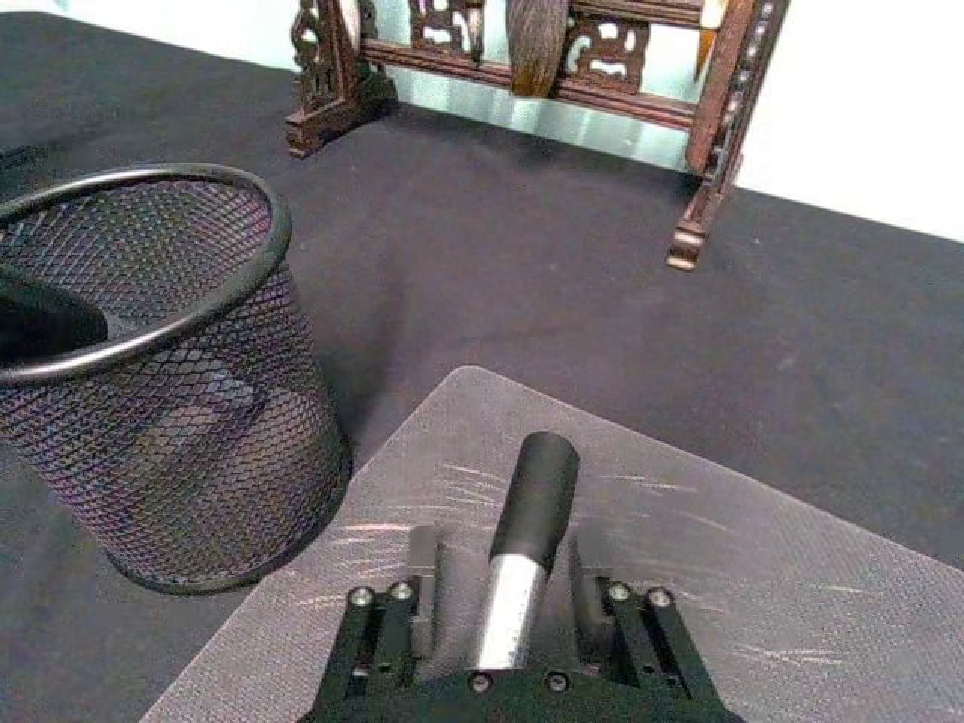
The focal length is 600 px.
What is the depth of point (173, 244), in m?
0.184
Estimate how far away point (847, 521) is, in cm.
19.5
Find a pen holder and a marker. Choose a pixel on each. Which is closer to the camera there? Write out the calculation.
Pen holder: pixel (151, 377), depth ~ 12.3 cm
Marker: pixel (530, 490), depth ~ 18.3 cm
Comparison: 12.3 < 18.3
Closer to the camera: pen holder
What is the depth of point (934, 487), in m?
0.204
